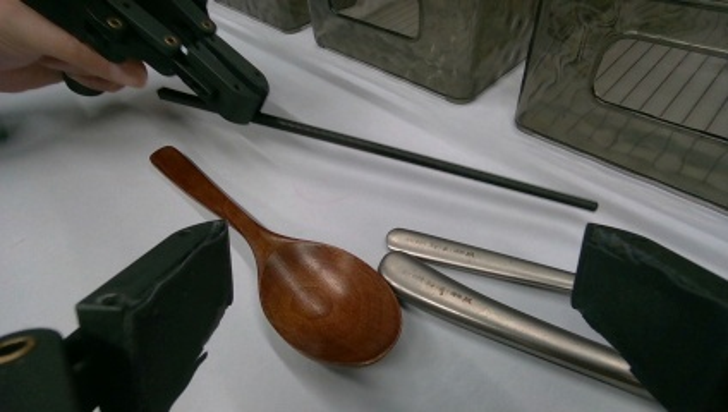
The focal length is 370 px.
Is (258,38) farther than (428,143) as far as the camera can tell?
Yes

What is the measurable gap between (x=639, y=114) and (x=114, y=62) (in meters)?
0.245

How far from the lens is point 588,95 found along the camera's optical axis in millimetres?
167

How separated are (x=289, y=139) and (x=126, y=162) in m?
0.102

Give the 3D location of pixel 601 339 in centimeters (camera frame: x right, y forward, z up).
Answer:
(8.2, 12.8, -4.6)

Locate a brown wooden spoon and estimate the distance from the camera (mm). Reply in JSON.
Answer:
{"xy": [301, 284], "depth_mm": 135}

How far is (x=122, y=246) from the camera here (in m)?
0.183

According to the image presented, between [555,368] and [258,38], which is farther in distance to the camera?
[258,38]

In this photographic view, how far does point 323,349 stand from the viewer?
4.74 inches

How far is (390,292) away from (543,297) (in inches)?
2.31

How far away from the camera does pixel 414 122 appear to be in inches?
8.69

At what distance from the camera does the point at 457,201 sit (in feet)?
0.581

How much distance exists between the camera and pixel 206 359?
0.139 meters

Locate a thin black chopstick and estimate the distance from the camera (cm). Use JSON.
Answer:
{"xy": [430, 160], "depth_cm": 18.6}

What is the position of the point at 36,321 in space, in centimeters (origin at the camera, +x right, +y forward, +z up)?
(-14.1, 16.0, -5.0)

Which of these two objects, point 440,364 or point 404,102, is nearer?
point 440,364

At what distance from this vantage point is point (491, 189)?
179 mm

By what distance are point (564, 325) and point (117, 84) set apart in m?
0.260

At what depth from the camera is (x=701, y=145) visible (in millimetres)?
147
